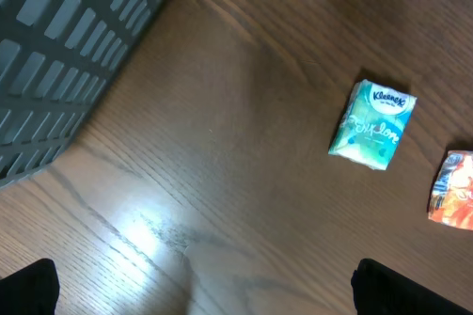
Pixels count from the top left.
<question>Distance from the end of the fingers to the teal tissue pack at column 381, row 106, please. Tell me briefly.</question>
<answer>Something like 27 centimeters.</answer>
<question>How far should I advance the hand so its fingertips are level with the orange Kleenex pack at column 465, row 207? Tell me briefly.</question>
<answer>About 17 centimeters, forward only.</answer>
<question>Give me the side offset to the orange Kleenex pack at column 465, row 207, measured from the fingertips. Answer in a sentence.</question>
<answer>My estimate is 25 centimeters right.</answer>
